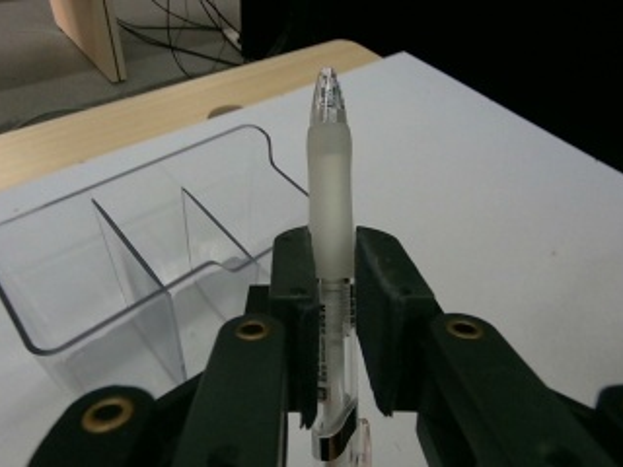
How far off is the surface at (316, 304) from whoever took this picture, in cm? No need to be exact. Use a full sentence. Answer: The z-distance from the camera to the surface at (316, 304) is 7 centimeters.
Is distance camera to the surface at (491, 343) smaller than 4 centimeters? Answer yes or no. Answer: No.
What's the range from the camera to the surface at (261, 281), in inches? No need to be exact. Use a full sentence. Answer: From the viewpoint of this photo, the surface at (261, 281) is 7 inches away.
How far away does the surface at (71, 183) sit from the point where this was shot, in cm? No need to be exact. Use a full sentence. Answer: From the viewpoint of this photo, the surface at (71, 183) is 31 centimeters away.
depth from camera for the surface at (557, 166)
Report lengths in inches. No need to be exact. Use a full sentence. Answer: The camera sees the surface at (557, 166) at a depth of 16 inches.
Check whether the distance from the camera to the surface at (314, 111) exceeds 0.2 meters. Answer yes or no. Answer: No.
